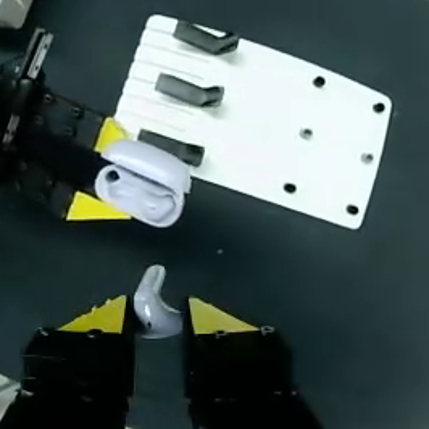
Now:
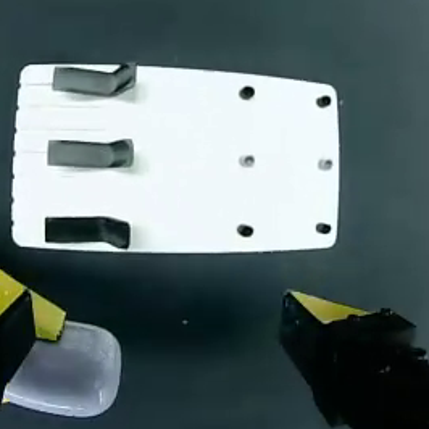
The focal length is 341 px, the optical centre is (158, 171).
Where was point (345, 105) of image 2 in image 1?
[398, 118]
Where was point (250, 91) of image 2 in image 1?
[322, 81]
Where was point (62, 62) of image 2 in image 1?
[183, 19]
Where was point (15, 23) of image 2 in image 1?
out of view
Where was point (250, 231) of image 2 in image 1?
[293, 189]
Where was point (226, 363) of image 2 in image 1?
[241, 301]
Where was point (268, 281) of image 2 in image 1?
[296, 239]
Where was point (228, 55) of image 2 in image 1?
[315, 50]
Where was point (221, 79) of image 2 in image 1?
[302, 67]
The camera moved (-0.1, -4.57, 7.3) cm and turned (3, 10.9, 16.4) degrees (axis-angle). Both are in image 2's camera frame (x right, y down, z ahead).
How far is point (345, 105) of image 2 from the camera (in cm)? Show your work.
Same point in image 1: (398, 118)
Lens distortion: too large to triangulate
Estimated depth ~ 30.9 cm
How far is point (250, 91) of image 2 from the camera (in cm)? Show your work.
Same point in image 1: (322, 81)
Lens distortion: too large to triangulate
Estimated depth ~ 28.6 cm
